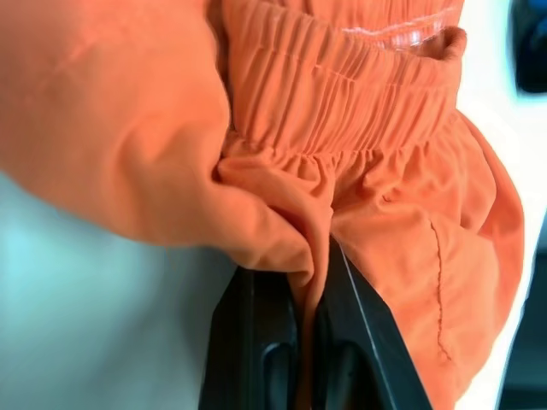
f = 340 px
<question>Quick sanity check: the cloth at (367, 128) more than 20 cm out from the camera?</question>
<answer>no</answer>
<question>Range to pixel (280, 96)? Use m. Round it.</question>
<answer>Around 0.07 m.</answer>
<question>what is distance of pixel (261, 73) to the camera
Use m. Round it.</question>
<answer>Pixel (261, 73) sits about 0.07 m away.</answer>
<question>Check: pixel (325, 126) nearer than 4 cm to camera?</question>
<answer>no</answer>
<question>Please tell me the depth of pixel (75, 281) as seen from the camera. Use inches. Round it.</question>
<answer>Roughly 3 in from the viewpoint.</answer>
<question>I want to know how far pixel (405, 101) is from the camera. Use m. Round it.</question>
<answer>Somewhere near 0.10 m.</answer>
